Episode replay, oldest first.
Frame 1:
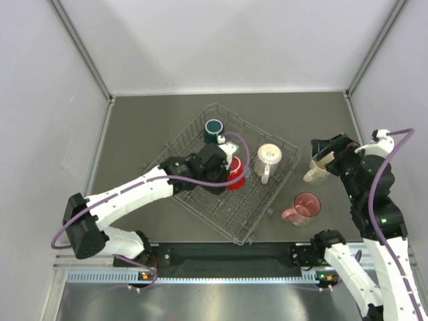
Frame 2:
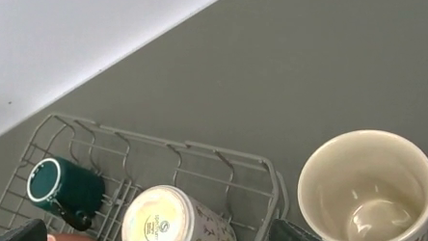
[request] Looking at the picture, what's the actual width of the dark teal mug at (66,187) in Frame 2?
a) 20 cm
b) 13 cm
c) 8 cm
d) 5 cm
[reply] c)
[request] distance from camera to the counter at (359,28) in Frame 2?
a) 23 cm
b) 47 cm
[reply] b)
